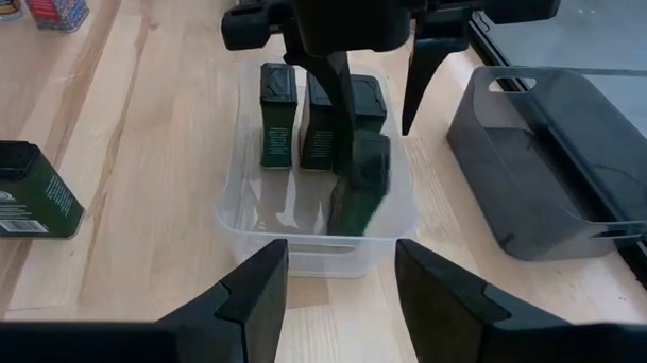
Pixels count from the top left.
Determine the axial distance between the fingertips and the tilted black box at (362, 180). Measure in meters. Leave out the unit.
0.13
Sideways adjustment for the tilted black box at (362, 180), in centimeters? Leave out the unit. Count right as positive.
3
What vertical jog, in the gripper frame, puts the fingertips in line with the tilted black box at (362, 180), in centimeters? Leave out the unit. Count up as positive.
-2
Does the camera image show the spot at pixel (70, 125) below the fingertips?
no
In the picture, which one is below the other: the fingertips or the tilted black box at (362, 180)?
the fingertips
